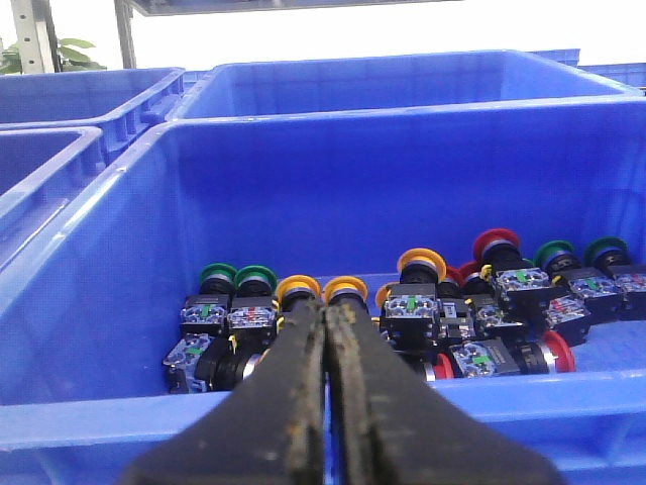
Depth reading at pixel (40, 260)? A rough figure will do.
~216 mm.
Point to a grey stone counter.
No grey stone counter in view, so I can't say.
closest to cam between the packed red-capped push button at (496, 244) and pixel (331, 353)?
Pixel (331, 353).
